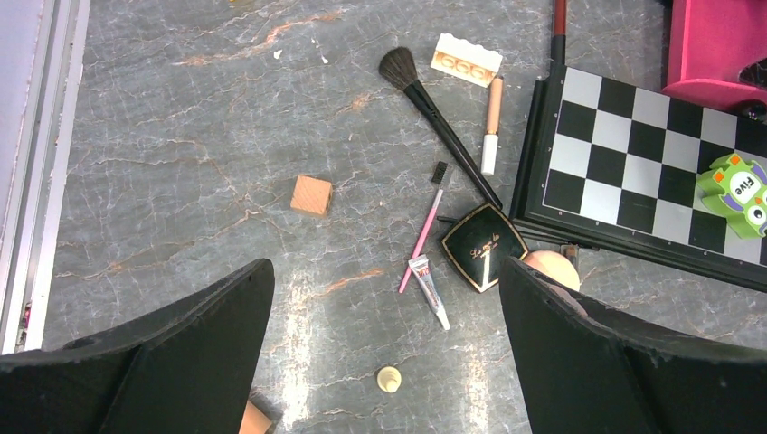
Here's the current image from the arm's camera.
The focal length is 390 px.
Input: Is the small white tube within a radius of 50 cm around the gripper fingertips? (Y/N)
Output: Y
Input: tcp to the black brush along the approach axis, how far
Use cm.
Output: around 23.4 cm
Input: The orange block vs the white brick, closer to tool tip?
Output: the orange block
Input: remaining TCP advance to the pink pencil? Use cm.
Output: around 14.1 cm
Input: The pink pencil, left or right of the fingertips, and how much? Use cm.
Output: right by 3.5 cm
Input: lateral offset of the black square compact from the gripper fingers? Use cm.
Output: right by 8.8 cm
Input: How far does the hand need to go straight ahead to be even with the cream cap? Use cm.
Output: around 2.8 cm
